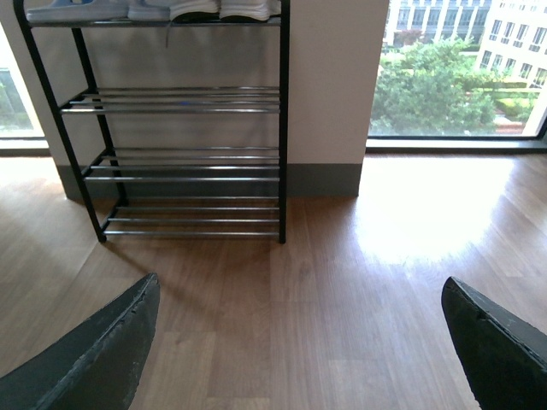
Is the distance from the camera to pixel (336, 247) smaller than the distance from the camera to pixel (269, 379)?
no
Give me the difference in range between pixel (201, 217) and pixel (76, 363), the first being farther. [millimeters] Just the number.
964
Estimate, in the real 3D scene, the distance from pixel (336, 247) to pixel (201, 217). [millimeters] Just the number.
411
